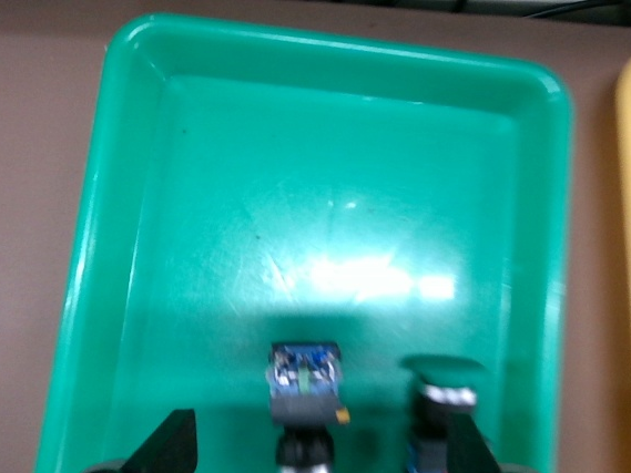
[request] The green tray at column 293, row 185, left or right of the fingertips, and how much, in millimeters?
[reply] 23 mm to the left
[request] What's the depth to the green tray, in millimeters?
[reply] 246 mm
